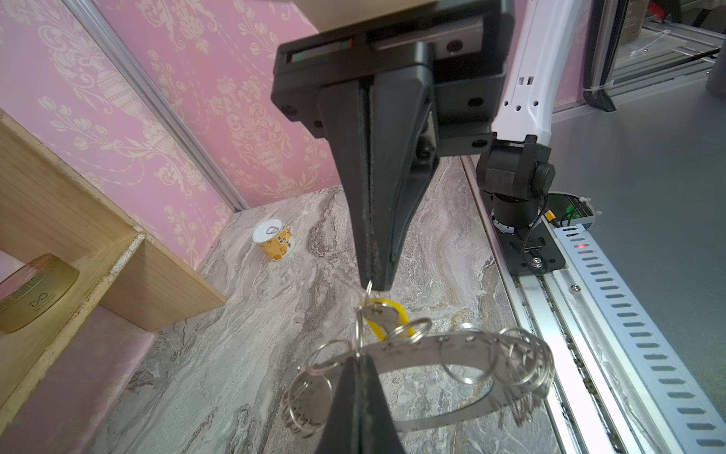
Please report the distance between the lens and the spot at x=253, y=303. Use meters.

Approximately 0.527 meters

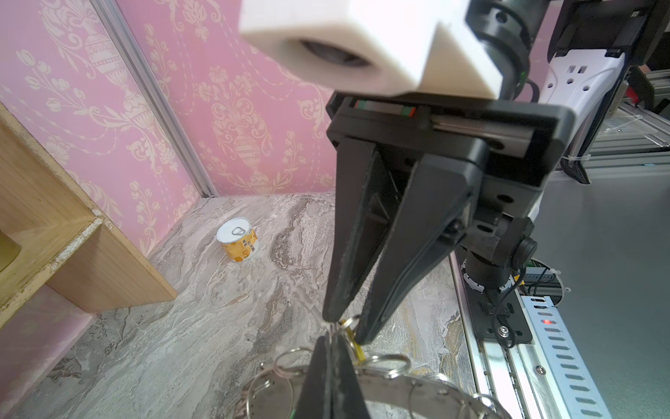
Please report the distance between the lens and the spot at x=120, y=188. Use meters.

Approximately 0.586 meters

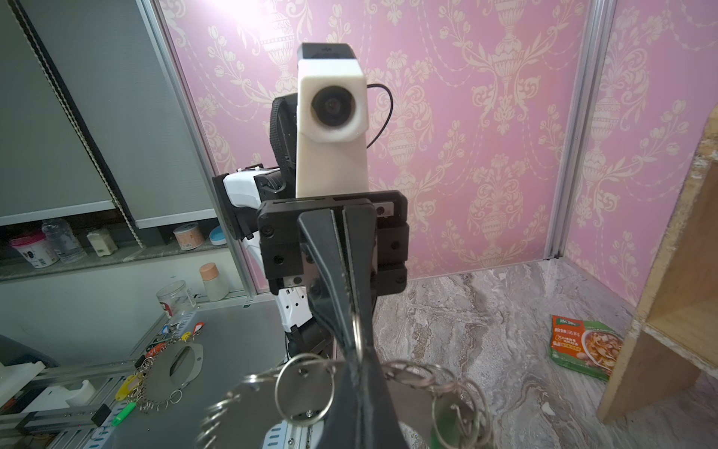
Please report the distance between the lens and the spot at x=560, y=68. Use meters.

Approximately 0.653 meters

